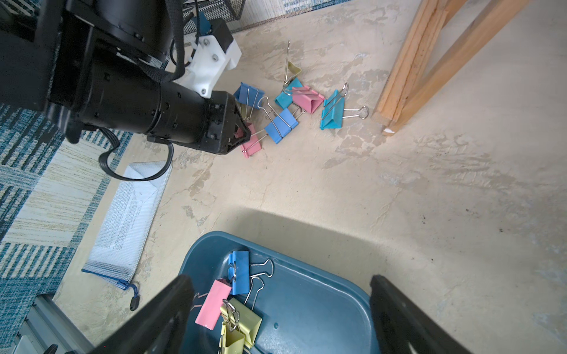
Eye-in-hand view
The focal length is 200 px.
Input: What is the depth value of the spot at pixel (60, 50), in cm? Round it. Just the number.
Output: 12
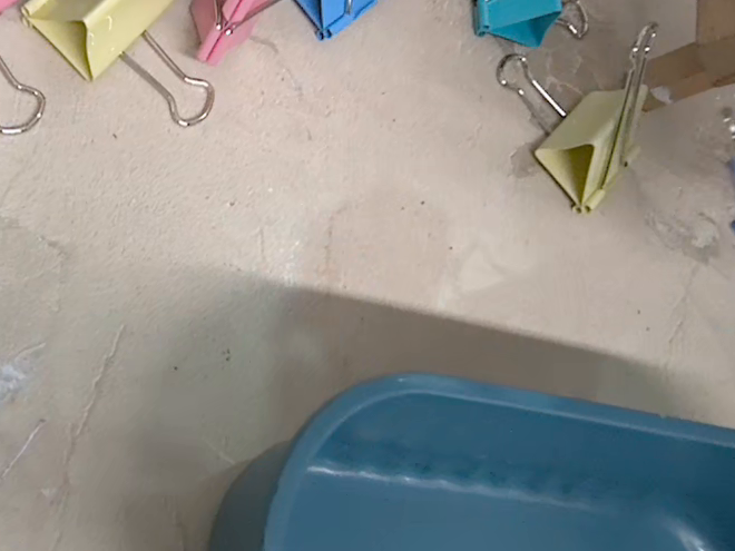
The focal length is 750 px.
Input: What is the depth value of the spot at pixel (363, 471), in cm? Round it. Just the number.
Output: 25
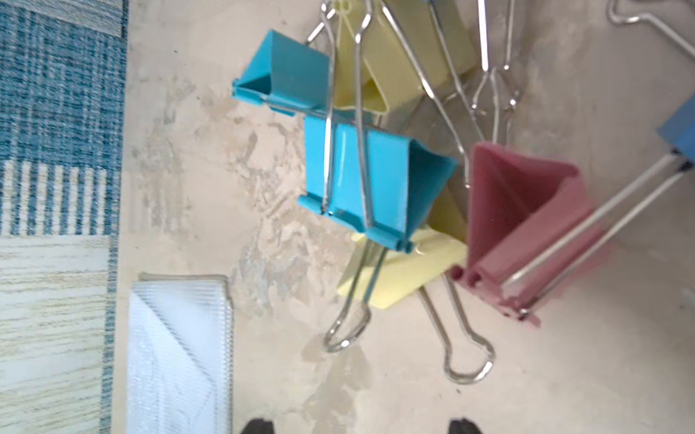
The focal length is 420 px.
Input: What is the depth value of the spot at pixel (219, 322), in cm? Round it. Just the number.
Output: 28
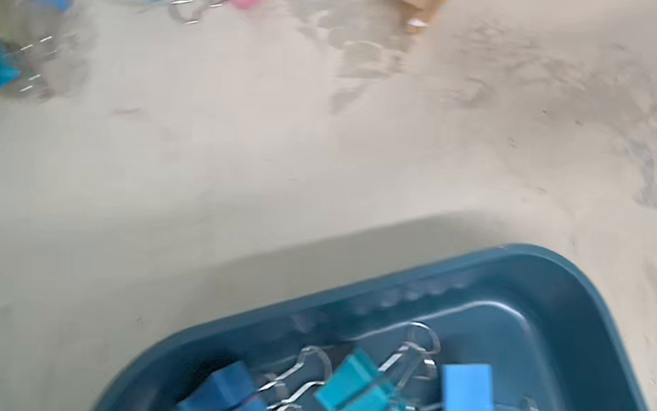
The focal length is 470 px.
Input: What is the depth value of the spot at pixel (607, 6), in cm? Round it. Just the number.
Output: 37
